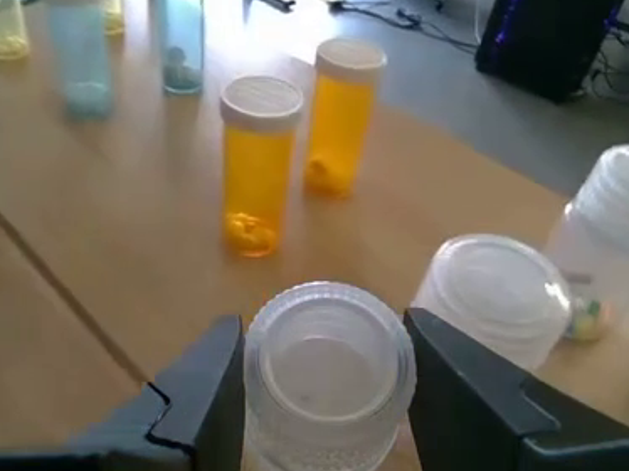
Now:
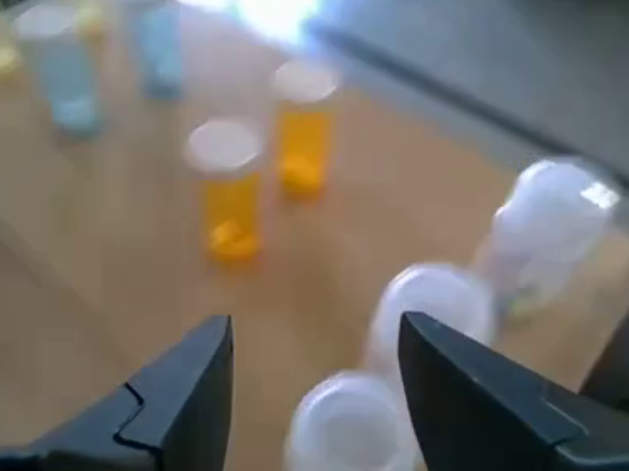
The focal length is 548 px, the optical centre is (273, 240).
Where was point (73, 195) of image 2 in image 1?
[72, 173]
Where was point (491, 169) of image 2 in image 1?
[535, 190]
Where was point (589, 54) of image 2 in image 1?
[580, 161]
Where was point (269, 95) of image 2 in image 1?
hidden
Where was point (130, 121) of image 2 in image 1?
[144, 111]
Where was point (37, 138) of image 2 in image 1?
[40, 117]
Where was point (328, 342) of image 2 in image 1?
hidden
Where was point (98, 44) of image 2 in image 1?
[117, 43]
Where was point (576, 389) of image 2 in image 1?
out of view
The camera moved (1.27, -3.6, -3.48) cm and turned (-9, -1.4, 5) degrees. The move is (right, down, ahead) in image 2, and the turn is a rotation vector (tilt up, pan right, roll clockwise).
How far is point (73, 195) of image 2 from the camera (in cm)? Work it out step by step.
Same point in image 1: (72, 173)
Lens distortion: small
With the camera's turn undone = (72, 173) rotated by (9, 1.4, -5) degrees = (72, 102)
Parallax in y = 102 - 195 = -93 px
Pixels from centre = 102 - 240 = -138 px
Depth = (focal length × move down - pixels from centre × move ahead) / parallax = (548 × (-3.6) - (-138) × (-3.48)) / (-93) = (-1972.8 - 480.24) / (-93) = -2453.04 / (-93) = 26.4 cm
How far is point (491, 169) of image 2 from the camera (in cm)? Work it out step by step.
Same point in image 1: (535, 190)
Lens distortion: small
With the camera's turn undone = (535, 190) rotated by (9, 1.4, -5) degrees = (551, 76)
Parallax in y = 76 - 169 = -93 px
Pixels from centre = 76 - 240 = -164 px
Depth = (focal length × move down - pixels from centre × move ahead) / parallax = (548 × (-3.6) - (-164) × (-3.48)) / (-93) = (-1972.8 - 570.72) / (-93) = -2543.52 / (-93) = 27.3 cm
